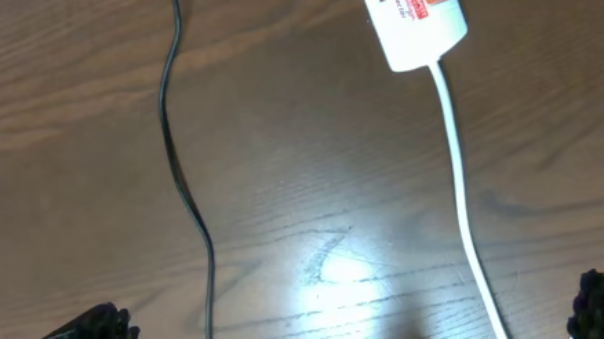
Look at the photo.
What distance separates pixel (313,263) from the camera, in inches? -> about 16.4in
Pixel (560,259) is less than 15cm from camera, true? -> no
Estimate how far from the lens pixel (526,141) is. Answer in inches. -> about 14.0in
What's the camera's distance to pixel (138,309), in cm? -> about 46.6cm
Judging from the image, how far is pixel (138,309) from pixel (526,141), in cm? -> about 40.2cm
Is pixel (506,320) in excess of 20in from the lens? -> no
